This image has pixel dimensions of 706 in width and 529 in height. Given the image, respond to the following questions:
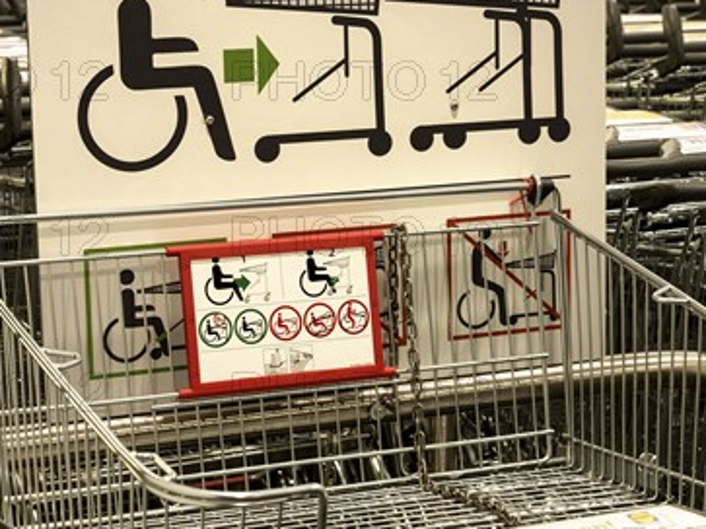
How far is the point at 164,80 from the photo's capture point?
2035 millimetres

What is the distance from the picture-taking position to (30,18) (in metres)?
1.98

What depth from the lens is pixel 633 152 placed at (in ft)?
10.6

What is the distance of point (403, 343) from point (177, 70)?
396 millimetres

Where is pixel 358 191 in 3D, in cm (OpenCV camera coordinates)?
(1, -8, 211)

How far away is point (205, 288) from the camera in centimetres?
199

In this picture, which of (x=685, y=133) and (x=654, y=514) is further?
(x=685, y=133)

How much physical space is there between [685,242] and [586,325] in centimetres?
72

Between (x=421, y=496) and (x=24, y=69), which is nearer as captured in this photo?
(x=421, y=496)

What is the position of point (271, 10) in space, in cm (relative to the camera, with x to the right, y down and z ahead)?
(-9, -28, 208)

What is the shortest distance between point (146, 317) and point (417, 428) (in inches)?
13.2

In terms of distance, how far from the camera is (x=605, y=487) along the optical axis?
6.73ft

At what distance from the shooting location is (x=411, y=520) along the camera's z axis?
1958mm

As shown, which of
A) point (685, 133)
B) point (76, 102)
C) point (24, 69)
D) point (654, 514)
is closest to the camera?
point (654, 514)

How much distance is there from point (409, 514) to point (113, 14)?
1.99 ft

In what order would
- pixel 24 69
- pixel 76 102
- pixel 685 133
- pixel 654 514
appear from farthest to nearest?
pixel 24 69
pixel 685 133
pixel 76 102
pixel 654 514

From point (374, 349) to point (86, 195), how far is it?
35 centimetres

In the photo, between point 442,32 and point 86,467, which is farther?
point 442,32

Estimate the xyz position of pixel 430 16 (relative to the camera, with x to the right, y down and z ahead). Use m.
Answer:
(0.09, -0.28, 2.14)

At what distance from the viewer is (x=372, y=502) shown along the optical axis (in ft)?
6.62

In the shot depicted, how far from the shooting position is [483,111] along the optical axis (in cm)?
217

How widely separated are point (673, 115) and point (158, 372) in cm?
299

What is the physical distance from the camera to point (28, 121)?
11.2 ft
